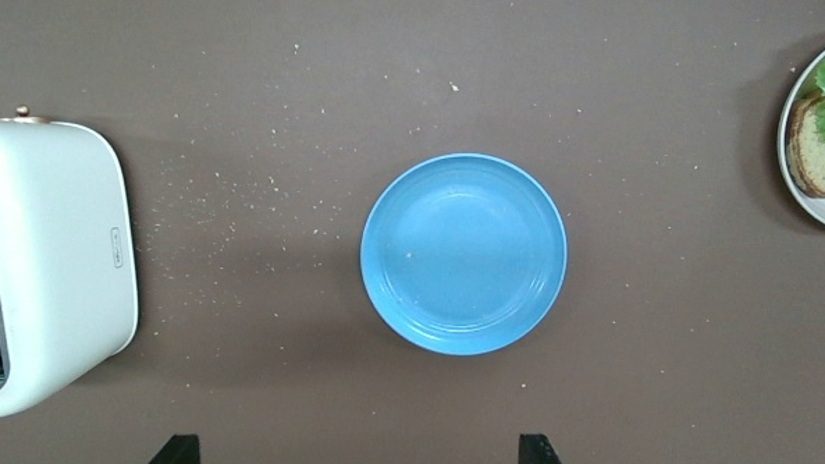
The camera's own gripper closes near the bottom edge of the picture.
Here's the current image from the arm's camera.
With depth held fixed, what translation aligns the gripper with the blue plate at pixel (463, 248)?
0.077 m to the right, then 0.022 m up
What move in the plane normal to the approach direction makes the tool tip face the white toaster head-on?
0.251 m to the left, then 0.032 m up
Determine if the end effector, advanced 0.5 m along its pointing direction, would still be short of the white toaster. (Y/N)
N
